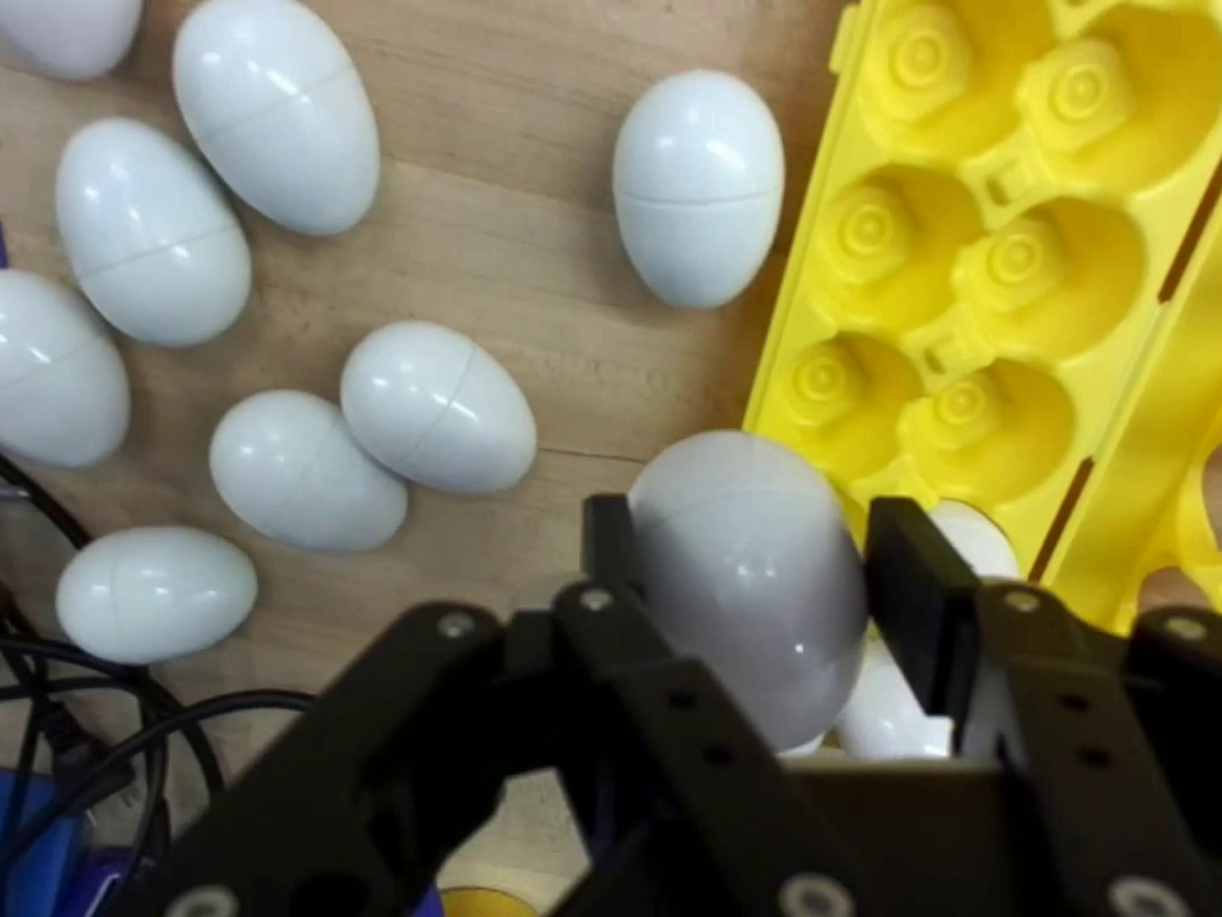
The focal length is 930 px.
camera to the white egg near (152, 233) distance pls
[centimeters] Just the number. 24.2
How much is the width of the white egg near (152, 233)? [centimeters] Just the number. 4.3
